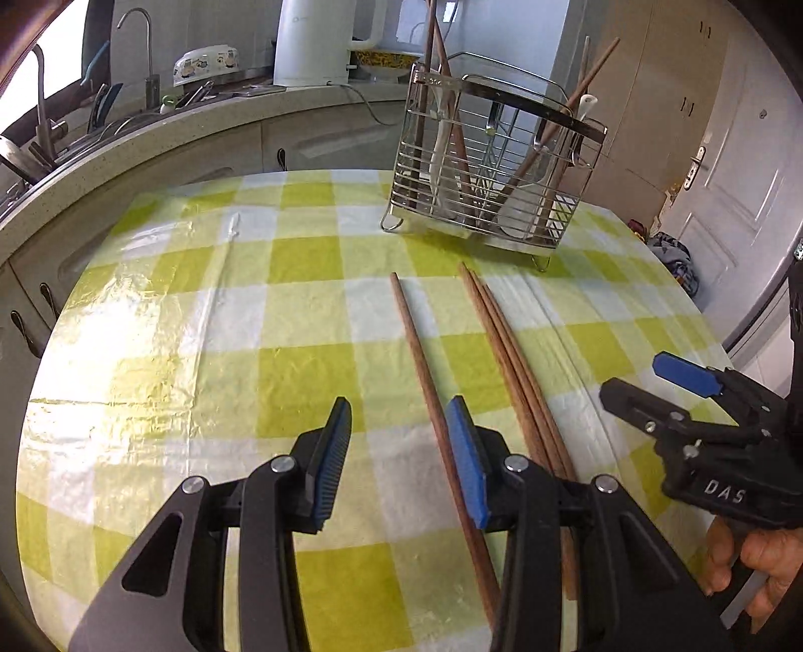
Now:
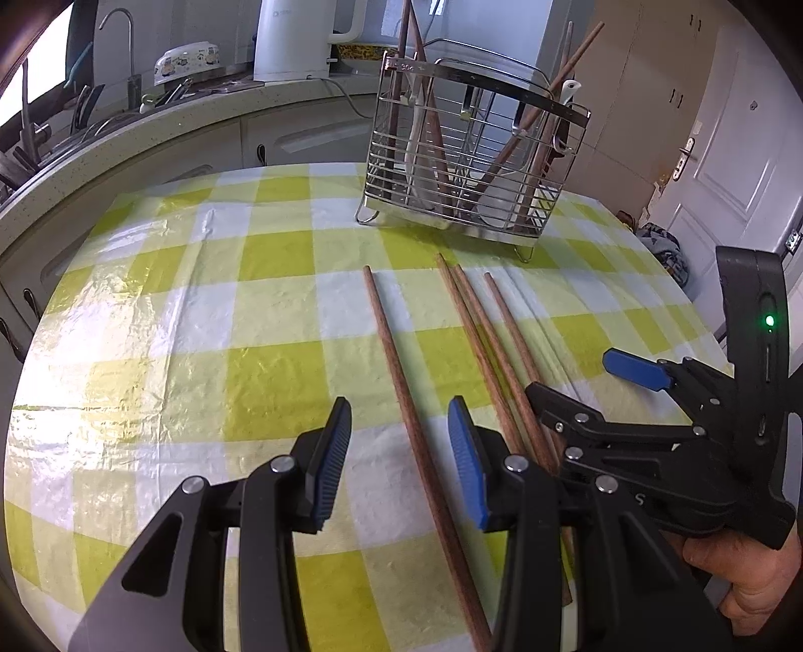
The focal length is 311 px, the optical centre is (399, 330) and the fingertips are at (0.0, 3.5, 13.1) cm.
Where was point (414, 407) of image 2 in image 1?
[441, 408]
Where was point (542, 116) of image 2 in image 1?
[561, 131]
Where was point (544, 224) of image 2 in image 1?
[561, 235]
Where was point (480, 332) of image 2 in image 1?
[502, 337]
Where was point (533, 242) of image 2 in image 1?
[550, 252]
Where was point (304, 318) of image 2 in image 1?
[334, 321]
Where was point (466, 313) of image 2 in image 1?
[488, 319]
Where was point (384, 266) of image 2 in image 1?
[409, 273]
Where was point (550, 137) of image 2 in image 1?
[569, 152]
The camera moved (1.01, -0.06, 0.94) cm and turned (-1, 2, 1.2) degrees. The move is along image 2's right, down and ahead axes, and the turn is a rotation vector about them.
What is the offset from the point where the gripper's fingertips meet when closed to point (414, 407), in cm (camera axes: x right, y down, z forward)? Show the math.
Match in image 1: (441, 408)
Lens distortion: too large to triangulate
Depth by eye ≈ 16.0 cm
Right of the camera = (x - centre x) × depth / focal length = (414 - 399) × 16.0 / 311 = 0.8 cm
Down from the camera = (y - centre y) × depth / focal length = (407 - 330) × 16.0 / 311 = 4.0 cm
From the fingertips = (right, down, depth) - fingertips = (0.8, 4.0, 16.0) - (0.0, 3.5, 13.1) = (0.8, 0.5, 2.9) cm
Between the fingers? no
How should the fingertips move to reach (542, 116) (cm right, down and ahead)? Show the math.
Match in image 1: (561, 131)
Lens distortion: too large to triangulate
Depth by eye ≈ 15.7 cm
Right of the camera ≈ 9.7 cm
Down from the camera ≈ -14.6 cm
From the fingertips = (right, down, depth) - fingertips = (9.7, -14.6, 15.7) - (0.0, 3.5, 13.1) = (9.7, -18.1, 2.6) cm
Between the fingers? no
